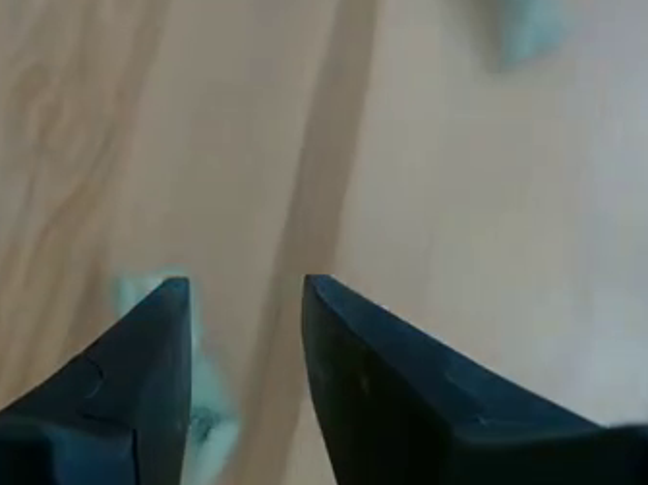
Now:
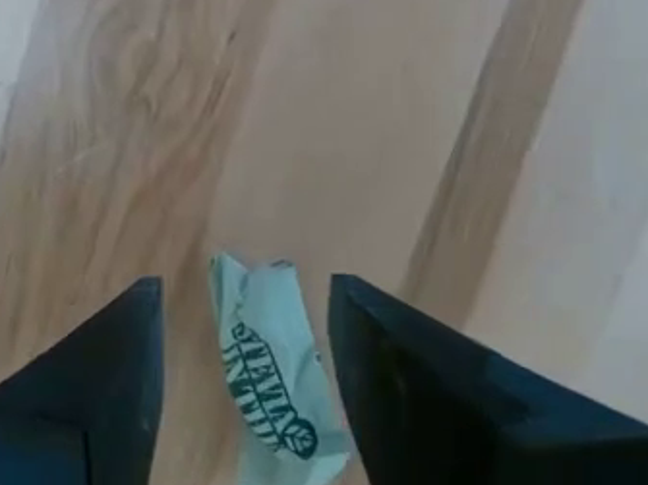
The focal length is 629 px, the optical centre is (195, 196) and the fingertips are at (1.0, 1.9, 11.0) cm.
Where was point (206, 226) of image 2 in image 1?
[107, 248]
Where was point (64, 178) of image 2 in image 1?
out of view
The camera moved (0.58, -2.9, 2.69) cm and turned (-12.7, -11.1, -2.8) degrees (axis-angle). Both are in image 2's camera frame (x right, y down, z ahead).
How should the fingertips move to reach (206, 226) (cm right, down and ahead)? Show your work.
Same point in image 1: (107, 248)
Lens distortion: small
With the camera's turn undone = (107, 248) rotated by (12.7, 11.1, 2.8) degrees = (231, 106)
Shift in y = 106 - 226 = -120 px
Pixels from centre = 106 - 196 = -90 px
Depth = (focal length * move down - pixels from centre * move ahead) / shift = (629 * (-2.9) - (-90) * 2.69) / (-120) = (-1824.1 - (-242.1)) / (-120) = -1582 / (-120) = 13.2 cm
Right of the camera = (x - centre x) * depth / focal length = (206 - 195) * 13.2 / 629 = 0.2 cm
Down from the camera = (y - centre y) * depth / focal length = (226 - 196) * 13.2 / 629 = 0.6 cm
Offset = (right, down, depth) - fingertips = (0.2, 0.6, 13.2) - (1.0, 1.9, 11.0) = (-0.8, -1.3, 2.2) cm
Would the fingertips close on that exact spot? no
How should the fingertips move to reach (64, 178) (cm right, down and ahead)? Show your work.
Same point in image 1: out of view, so can't triangulate
Depth ~ 13.2 cm
Right of the camera = (x - centre x) * depth / focal length = (64 - 195) * 13.2 / 629 = -2.7 cm
Down from the camera = (y - centre y) * depth / focal length = (178 - 196) * 13.2 / 629 = -0.4 cm
Offset = (right, down, depth) - fingertips = (-2.7, -0.4, 13.2) - (1.0, 1.9, 11.0) = (-3.7, -2.3, 2.2) cm
Would the fingertips close on that exact spot? no
